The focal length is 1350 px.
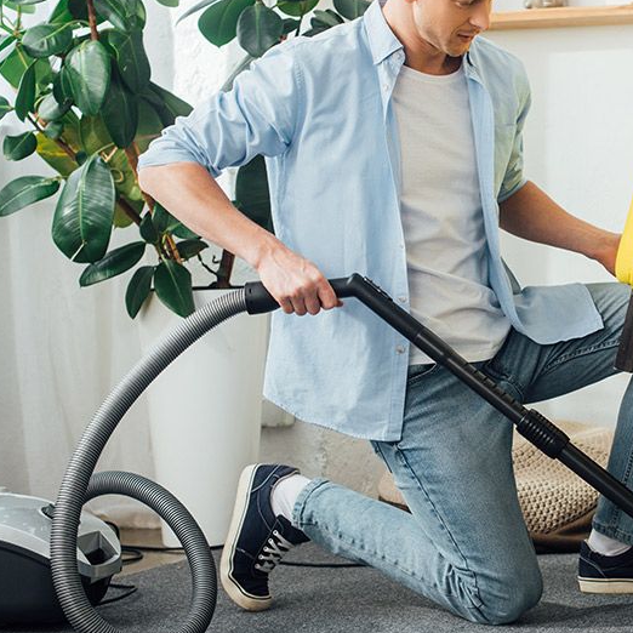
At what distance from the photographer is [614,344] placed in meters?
1.98

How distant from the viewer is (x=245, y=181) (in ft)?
7.98

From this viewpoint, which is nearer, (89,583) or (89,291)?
(89,583)

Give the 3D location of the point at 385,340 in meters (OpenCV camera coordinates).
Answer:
(0.10, 0.03, 1.90)

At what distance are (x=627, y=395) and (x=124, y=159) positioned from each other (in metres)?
1.02

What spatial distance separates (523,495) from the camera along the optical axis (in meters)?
2.52

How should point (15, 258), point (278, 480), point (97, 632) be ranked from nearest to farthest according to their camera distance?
point (97, 632)
point (278, 480)
point (15, 258)

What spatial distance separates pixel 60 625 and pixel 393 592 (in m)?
0.52

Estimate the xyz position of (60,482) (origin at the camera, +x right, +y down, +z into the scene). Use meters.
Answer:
(-0.49, 0.32, 2.61)

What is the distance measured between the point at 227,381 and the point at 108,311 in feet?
1.24

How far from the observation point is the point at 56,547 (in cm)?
172

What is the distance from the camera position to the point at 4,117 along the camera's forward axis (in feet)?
8.18

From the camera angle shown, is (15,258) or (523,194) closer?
(523,194)

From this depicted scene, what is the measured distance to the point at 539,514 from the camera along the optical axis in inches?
97.7

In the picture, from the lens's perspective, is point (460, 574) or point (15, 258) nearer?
point (460, 574)

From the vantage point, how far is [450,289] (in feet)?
6.35

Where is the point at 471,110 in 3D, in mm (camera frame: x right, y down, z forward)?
(226, -300, 1955)

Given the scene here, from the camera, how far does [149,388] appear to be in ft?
8.48

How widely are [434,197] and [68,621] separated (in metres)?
0.78

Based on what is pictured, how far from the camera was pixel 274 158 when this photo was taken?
193 cm

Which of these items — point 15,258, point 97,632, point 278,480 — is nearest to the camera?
point 97,632

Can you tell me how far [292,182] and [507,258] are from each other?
114cm

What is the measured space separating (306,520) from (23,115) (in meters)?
0.86
